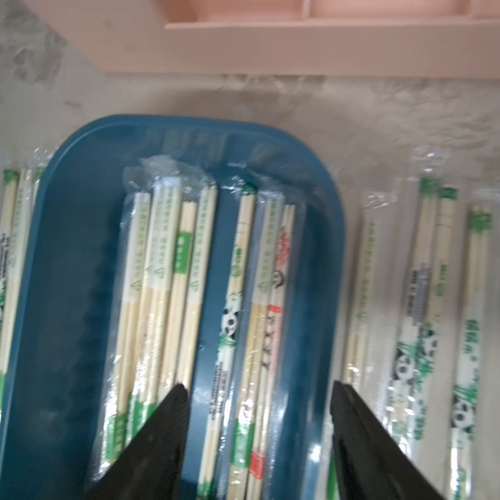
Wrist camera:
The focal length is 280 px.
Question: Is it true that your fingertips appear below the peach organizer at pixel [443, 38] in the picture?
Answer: yes

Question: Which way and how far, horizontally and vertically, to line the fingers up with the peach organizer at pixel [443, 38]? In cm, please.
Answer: 9.4 to the right; 11.4 up

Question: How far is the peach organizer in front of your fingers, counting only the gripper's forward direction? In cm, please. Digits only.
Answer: 11.5

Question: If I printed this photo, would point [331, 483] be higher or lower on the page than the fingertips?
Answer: lower

